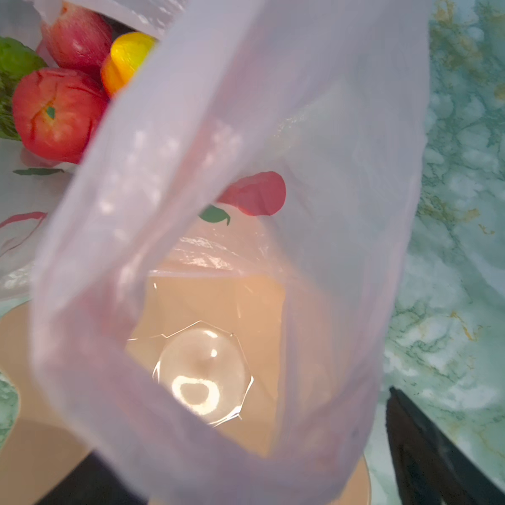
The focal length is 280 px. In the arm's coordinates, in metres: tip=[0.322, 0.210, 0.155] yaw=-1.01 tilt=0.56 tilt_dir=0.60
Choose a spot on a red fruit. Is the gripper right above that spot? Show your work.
Red fruit: at (56, 116)
Going straight down, the gripper lands at: (273, 327)
Offset right in the image: about -0.151 m
Offset up in the image: about 0.145 m
Image right, in the arm's axes = (cos(yaw), sin(yaw)) = (cos(-1.01), sin(-1.01)) = (0.532, -0.847)
Image up, in the arm's axes = (-sin(yaw), cos(yaw)) = (0.847, 0.532)
Move = offset right * image right + offset up * image up = -0.151 * (0.532, -0.847) + 0.145 * (0.847, 0.532) = (0.042, 0.205) m
Goal = tip + move = (0.322, 0.210) + (0.042, 0.205) = (0.364, 0.415) m
Distance to move = sqrt(0.042^2 + 0.205^2) = 0.209 m
Lined up (within 0.02 m)? 0.209 >= 0.02, so no
